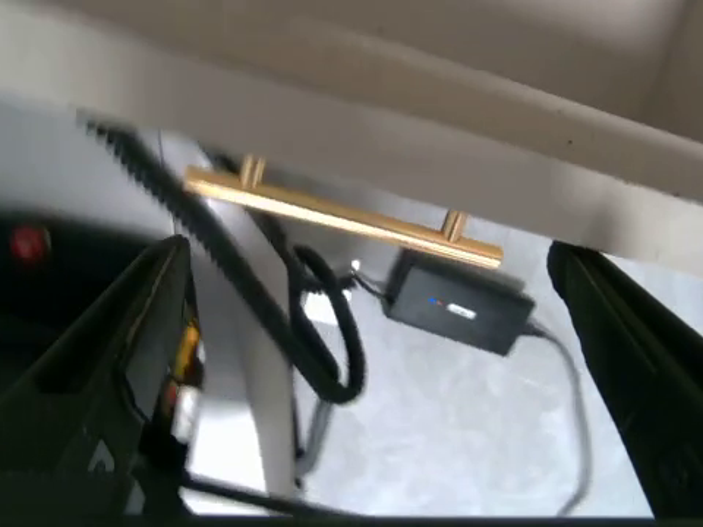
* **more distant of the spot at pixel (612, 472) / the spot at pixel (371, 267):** The spot at pixel (612, 472)
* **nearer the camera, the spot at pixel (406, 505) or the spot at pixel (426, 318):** The spot at pixel (426, 318)
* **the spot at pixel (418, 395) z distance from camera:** 0.830 metres
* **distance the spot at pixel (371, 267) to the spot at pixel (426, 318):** 0.119 metres
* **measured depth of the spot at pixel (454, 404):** 0.845 metres
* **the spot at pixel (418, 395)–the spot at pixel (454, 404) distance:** 0.071 metres
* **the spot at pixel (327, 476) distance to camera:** 0.910 metres
